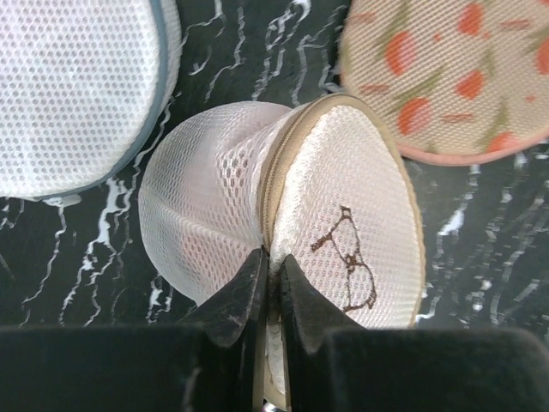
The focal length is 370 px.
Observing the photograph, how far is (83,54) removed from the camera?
189 mm

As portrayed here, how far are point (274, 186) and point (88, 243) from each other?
0.25 meters

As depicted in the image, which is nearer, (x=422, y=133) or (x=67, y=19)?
(x=67, y=19)

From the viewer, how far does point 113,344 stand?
1.27 inches

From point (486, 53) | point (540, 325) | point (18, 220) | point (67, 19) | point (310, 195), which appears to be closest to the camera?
point (310, 195)

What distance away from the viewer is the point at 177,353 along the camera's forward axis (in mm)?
32

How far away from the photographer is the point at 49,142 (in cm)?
19.6

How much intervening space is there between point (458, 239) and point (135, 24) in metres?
0.30

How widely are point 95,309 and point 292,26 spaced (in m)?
0.30

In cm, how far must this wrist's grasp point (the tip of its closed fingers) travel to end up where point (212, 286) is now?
3.3

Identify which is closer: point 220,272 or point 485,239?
point 220,272

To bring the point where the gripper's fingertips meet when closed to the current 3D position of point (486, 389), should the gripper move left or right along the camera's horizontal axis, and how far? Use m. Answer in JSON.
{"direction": "right", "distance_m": 0.017}

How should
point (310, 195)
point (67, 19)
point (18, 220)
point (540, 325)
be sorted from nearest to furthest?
point (310, 195)
point (67, 19)
point (18, 220)
point (540, 325)

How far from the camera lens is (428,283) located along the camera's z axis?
337 mm

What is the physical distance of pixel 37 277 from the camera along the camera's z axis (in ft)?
1.08

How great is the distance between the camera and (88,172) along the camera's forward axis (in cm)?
19.9

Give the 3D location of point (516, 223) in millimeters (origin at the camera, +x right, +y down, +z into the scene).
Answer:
(220, 16, 331)

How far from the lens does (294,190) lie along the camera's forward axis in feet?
0.47

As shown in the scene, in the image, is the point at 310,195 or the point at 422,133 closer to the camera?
the point at 310,195

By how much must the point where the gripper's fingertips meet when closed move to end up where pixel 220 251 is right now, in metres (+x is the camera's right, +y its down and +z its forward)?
(-0.023, -0.001, 0.006)

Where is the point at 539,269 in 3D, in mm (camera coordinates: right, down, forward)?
(247, 60, 338)

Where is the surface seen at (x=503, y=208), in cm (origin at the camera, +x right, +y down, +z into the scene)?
(20.7, 0.2, 32.9)

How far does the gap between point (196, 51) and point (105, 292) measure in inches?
8.80

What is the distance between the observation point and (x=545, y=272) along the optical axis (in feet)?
1.11

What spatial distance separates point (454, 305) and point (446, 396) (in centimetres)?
35.6

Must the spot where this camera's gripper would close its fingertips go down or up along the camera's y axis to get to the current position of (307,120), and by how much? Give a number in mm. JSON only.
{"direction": "up", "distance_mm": 55}

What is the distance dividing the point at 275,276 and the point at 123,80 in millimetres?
145
